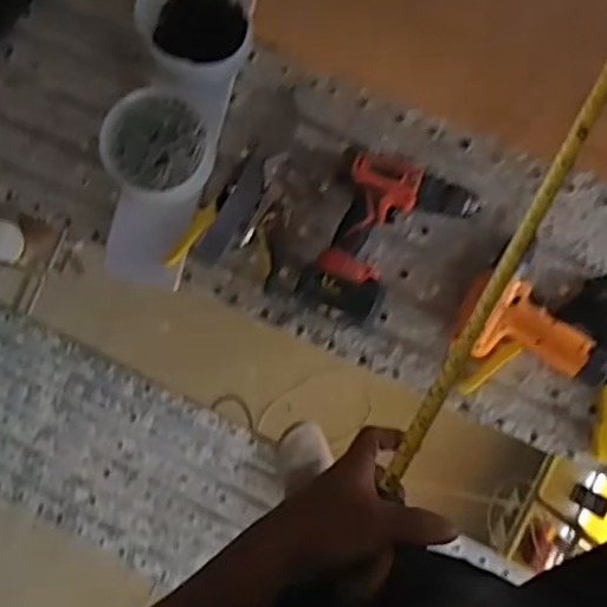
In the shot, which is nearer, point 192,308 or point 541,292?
point 541,292

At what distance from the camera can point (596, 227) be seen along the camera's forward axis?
964mm

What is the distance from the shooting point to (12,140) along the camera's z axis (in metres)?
1.02

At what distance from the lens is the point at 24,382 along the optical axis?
1.43 meters

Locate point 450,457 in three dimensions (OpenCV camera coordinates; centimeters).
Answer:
(52.9, 55.8, 243.9)

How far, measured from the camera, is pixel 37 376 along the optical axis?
1.43 m

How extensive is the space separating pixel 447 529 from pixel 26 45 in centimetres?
96.1

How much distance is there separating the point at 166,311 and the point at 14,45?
5.417ft

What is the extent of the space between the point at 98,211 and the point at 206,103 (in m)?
0.24

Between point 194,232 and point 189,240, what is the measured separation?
1.4cm

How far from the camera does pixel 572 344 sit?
35.20 inches

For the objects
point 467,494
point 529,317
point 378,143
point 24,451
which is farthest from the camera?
point 467,494

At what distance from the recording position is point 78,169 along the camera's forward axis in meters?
1.02

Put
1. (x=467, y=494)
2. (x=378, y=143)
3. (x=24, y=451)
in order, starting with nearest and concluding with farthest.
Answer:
(x=378, y=143), (x=24, y=451), (x=467, y=494)

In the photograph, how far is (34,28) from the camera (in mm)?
1043

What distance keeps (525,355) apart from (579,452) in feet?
0.51

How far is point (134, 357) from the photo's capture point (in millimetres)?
2627

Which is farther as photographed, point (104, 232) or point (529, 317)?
point (104, 232)

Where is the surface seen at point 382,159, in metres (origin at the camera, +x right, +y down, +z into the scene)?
(0.109, -0.199, 0.946)

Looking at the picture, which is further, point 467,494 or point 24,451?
point 467,494

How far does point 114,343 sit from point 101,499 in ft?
4.16

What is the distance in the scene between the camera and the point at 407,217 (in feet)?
3.26

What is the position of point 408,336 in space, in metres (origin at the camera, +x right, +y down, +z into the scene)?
(0.151, 0.048, 0.976)
